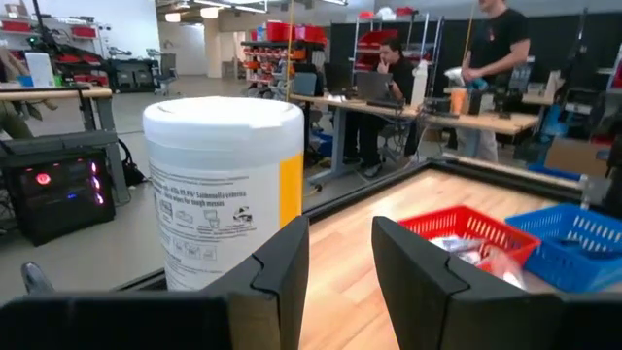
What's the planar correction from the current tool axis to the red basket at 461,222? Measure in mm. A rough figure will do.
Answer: Right by 196 mm; down by 153 mm
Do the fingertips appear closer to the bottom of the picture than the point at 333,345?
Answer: No
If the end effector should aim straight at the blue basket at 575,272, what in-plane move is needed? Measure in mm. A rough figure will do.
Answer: Right by 277 mm; down by 159 mm
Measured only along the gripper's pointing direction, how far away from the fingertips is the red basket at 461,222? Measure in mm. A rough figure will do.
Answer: 297 mm
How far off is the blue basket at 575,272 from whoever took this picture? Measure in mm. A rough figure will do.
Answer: 342 mm
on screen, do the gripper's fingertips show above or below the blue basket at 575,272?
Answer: Above
